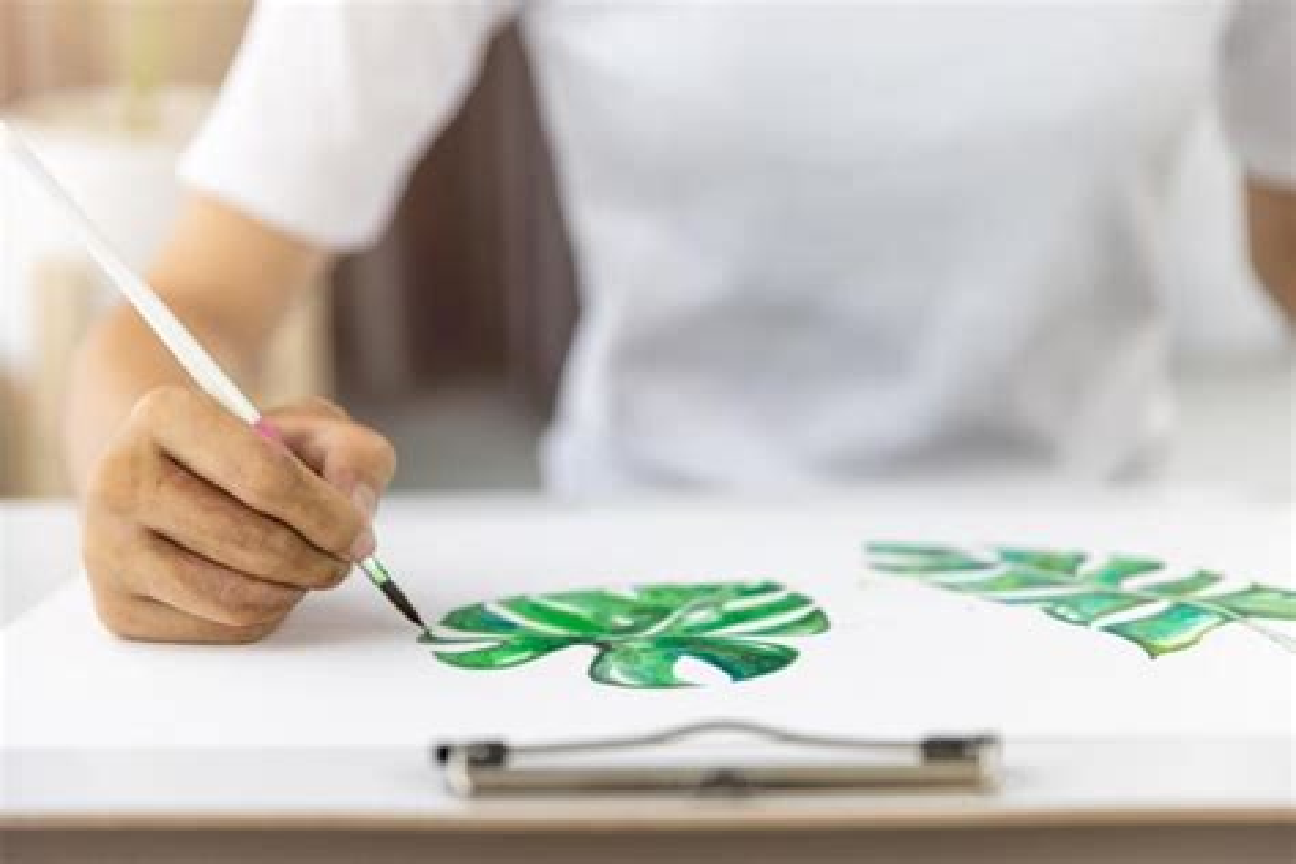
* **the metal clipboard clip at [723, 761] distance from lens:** 76.8 cm
